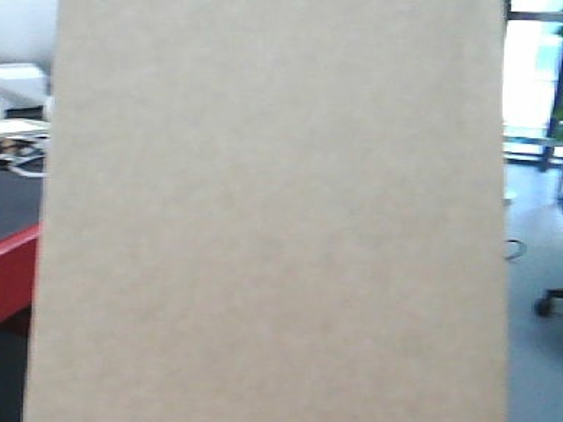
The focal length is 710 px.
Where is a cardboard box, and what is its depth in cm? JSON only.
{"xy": [264, 308], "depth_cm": 7.6}
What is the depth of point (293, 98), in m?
0.078
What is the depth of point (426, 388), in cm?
7.4
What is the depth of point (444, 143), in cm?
7.7
